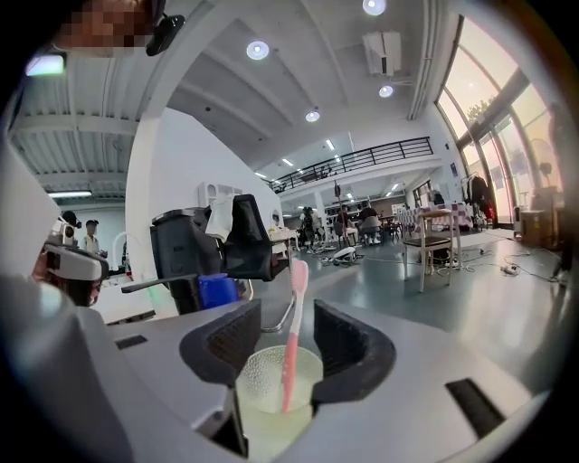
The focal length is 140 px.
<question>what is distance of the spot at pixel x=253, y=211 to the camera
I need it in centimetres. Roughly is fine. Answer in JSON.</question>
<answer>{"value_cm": 86}</answer>
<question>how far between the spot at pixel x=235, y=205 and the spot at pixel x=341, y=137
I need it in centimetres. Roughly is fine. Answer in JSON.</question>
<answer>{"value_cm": 625}</answer>
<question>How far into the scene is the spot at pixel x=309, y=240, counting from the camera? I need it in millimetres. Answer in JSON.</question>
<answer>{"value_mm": 4655}</answer>
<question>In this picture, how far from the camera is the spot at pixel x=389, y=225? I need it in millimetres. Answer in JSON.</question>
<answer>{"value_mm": 3714}</answer>
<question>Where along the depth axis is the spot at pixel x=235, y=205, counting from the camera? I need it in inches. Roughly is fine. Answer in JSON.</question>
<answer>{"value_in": 34}</answer>
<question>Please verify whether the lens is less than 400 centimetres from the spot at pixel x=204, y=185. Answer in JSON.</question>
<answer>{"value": true}</answer>
